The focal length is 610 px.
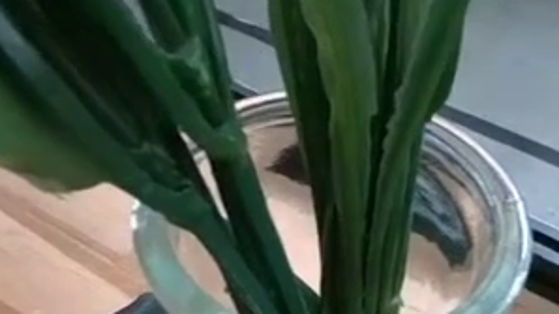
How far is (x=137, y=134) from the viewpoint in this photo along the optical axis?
0.064m

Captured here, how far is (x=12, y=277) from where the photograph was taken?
0.787 ft

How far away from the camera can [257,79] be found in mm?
1918

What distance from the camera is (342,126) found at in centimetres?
7.3

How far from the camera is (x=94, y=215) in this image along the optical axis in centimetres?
26.7

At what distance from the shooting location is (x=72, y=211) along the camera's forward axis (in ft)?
0.881

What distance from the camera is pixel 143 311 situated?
0.313 feet

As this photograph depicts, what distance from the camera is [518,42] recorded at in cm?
212.7

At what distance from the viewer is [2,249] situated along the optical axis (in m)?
0.251
